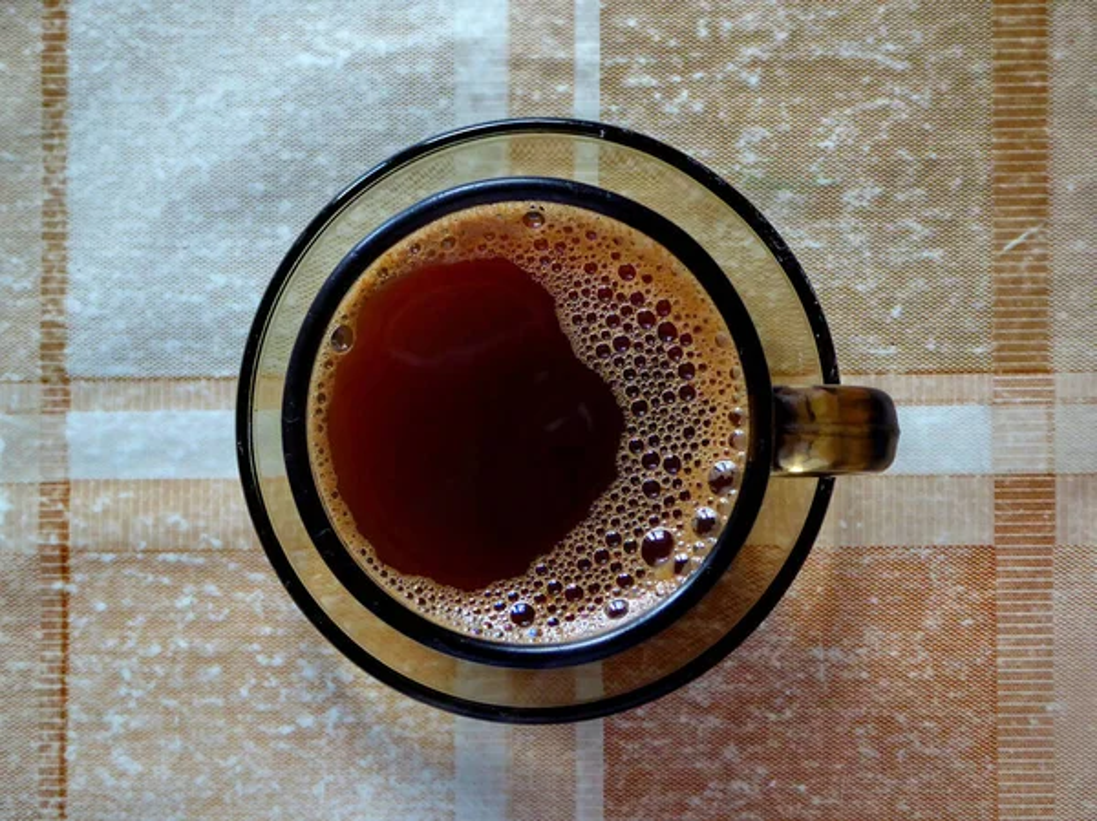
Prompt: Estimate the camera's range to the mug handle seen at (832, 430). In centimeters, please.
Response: ~32.1 centimeters

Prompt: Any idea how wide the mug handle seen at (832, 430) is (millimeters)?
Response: ~23 millimeters

